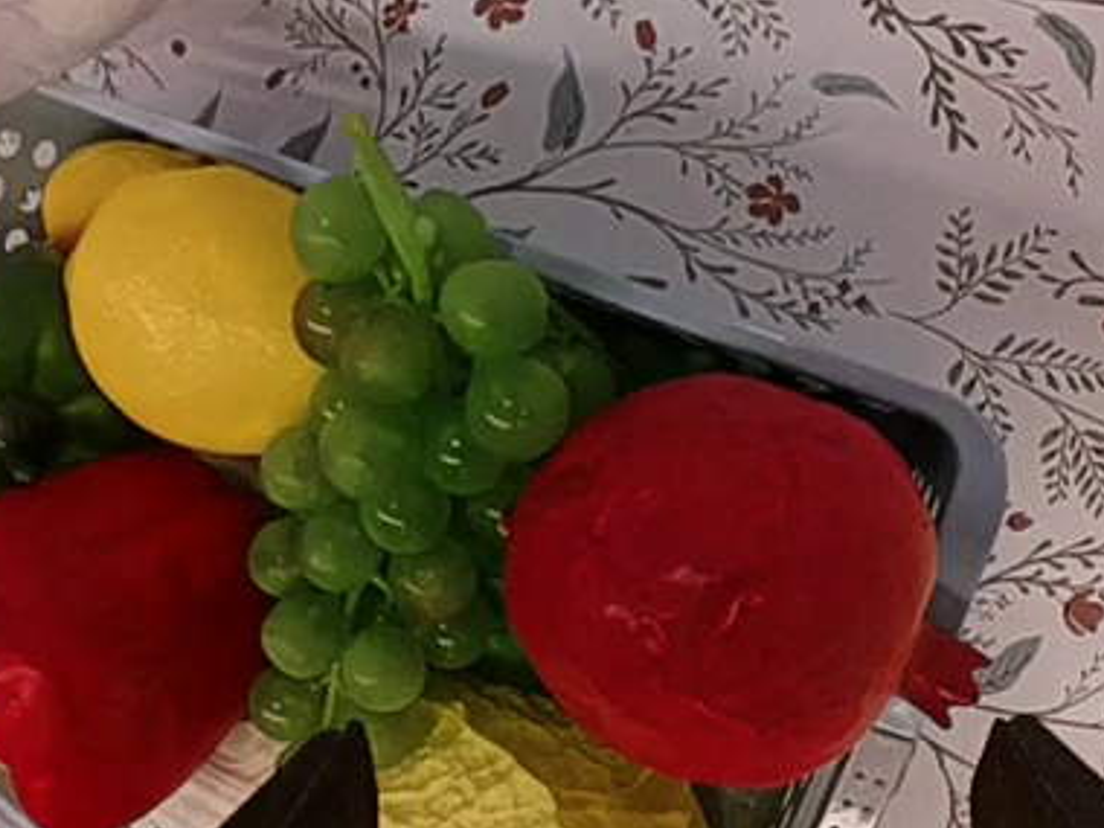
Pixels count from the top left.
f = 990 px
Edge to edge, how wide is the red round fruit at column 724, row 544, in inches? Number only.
3
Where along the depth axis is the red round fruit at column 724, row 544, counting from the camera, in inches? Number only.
6
